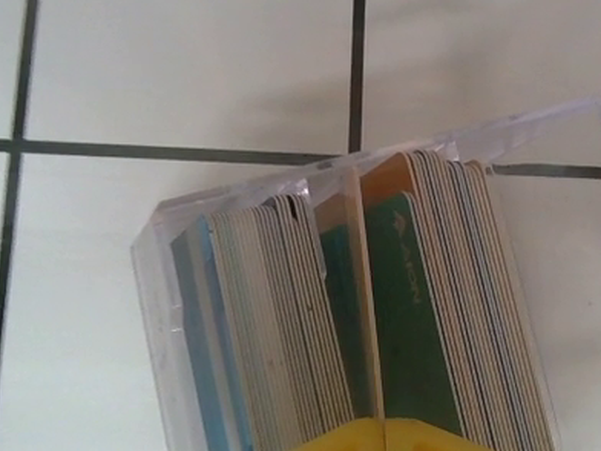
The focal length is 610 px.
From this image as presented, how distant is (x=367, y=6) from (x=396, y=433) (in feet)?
0.481

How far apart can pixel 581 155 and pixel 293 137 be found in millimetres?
91

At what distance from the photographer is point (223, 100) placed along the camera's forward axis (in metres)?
0.188

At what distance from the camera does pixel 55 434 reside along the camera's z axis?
17.6cm

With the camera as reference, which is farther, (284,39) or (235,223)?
(284,39)

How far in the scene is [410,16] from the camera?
0.191 meters

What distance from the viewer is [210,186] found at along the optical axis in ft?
0.608

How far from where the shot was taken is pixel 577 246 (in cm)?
18.0

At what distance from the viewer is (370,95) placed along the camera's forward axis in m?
0.188

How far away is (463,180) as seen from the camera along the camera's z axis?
0.115 metres

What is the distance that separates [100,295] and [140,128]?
0.165ft

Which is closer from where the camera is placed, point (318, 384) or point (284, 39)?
point (318, 384)

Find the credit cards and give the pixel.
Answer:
(420,316)

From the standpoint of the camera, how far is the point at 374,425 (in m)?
0.086

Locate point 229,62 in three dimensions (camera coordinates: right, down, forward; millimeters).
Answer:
(-21, -50, 190)

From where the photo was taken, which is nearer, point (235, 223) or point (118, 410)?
point (235, 223)

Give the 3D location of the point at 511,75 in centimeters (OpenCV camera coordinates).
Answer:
(6.7, -4.8, 18.7)
